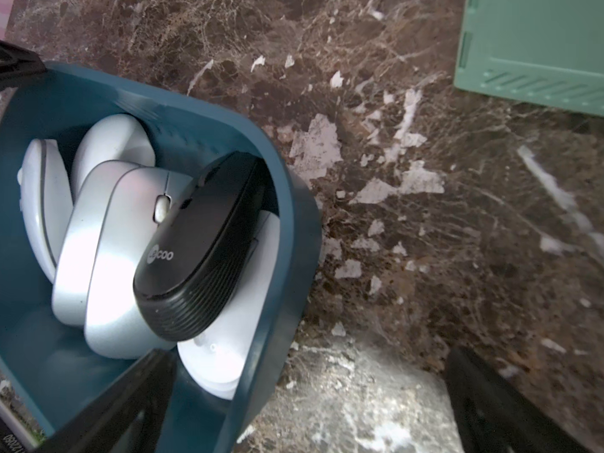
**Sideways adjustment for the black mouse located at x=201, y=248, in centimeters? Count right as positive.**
-4.5

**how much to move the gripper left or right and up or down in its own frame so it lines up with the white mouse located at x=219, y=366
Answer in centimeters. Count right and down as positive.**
[-4.1, 3.6]

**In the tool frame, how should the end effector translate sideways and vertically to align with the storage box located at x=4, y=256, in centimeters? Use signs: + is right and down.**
[-21.9, 3.5]

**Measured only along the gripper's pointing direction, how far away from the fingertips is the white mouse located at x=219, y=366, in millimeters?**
25

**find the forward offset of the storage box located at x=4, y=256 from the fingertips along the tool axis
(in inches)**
4.0

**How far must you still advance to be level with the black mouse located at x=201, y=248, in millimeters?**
37

